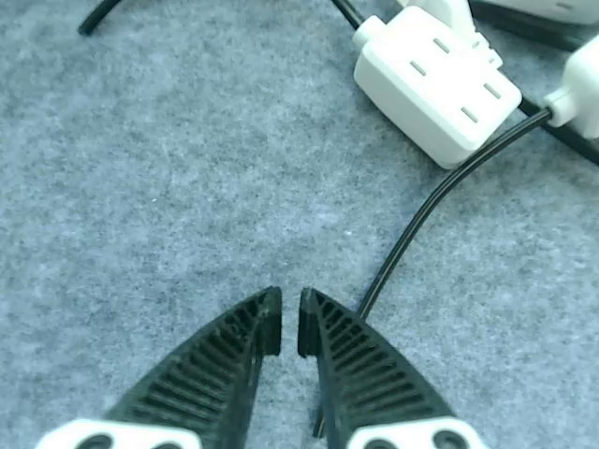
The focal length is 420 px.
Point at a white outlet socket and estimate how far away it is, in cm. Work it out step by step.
Pixel: (434, 80)
Edges: (365, 21), (490, 137)
Size in pixels = sqrt((490 - 365)**2 + (137 - 21)**2) = 171 px
Physical size ~ 5.6 cm
Distance from the camera = focal length * physical size / size in pixels = 420 * 5.6 / 171 = 13.8 cm
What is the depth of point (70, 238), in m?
0.145
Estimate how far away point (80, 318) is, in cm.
14.0
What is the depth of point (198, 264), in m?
0.143
